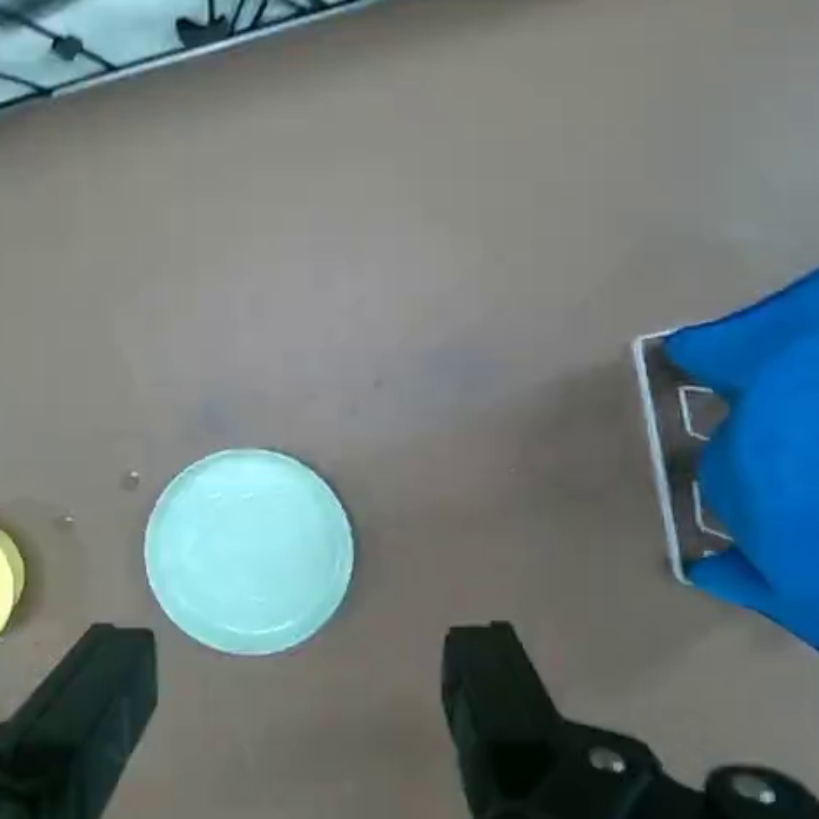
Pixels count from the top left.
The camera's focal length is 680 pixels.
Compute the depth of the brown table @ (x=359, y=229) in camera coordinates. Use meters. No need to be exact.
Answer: 0.59 meters.
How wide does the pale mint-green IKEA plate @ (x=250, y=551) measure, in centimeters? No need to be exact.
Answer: 19 centimeters.
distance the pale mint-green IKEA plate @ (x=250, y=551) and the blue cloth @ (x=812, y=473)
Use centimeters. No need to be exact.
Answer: 44 centimeters.
